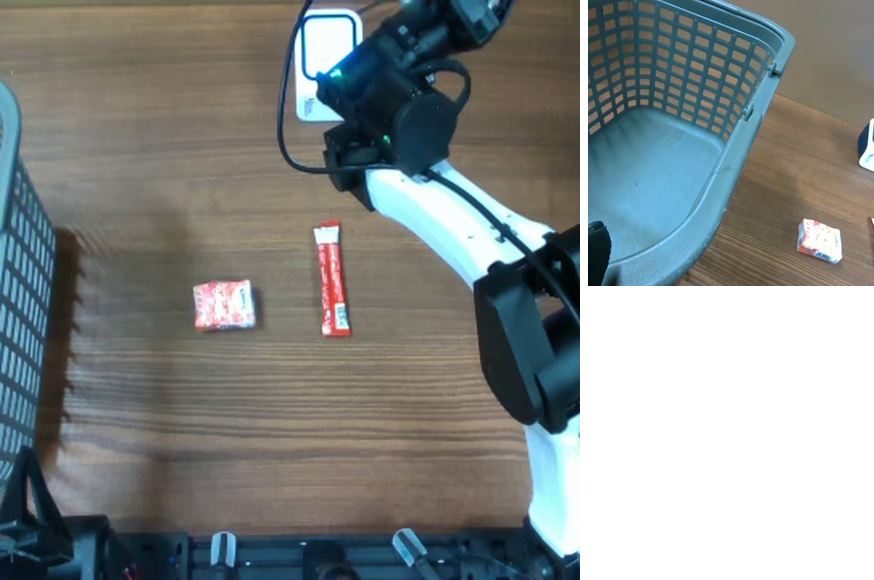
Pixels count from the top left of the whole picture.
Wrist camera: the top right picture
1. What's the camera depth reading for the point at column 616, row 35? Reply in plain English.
Close to 17.3 inches.
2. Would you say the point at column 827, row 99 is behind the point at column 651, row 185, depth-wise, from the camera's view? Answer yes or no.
Yes.
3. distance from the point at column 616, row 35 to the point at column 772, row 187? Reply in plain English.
Estimated: 15.7 inches.
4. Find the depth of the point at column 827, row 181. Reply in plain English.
About 22.6 inches.
